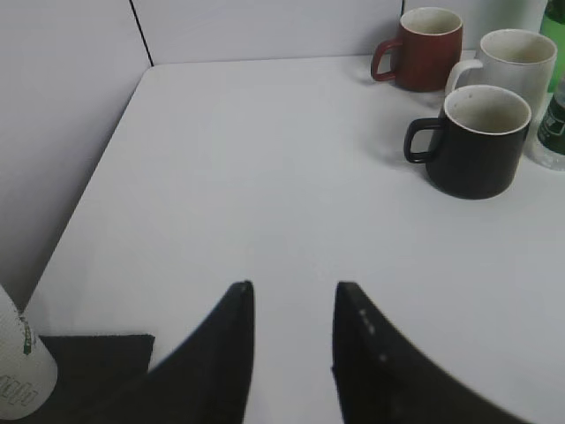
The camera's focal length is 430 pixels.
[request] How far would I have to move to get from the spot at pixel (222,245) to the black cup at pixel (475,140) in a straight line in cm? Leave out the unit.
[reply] 26.1
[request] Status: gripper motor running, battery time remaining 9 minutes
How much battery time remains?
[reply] 9 minutes
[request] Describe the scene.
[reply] A plain white surface is mostly empty, with a few mugs and part of a green item grouped at the upper right. Two dark gripper fingers reach in from the bottom edge. A rounded whitish object is partly visible at the lower left.
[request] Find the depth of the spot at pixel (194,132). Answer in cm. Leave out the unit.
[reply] 57.1
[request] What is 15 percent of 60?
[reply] Fifteen percent of 60 is 9.
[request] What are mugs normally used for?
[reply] Drinking hot drinks
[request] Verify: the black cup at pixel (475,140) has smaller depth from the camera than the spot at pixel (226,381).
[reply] No
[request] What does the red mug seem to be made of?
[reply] Glazed ceramic
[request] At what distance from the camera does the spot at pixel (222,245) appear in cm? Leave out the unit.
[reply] 43.8
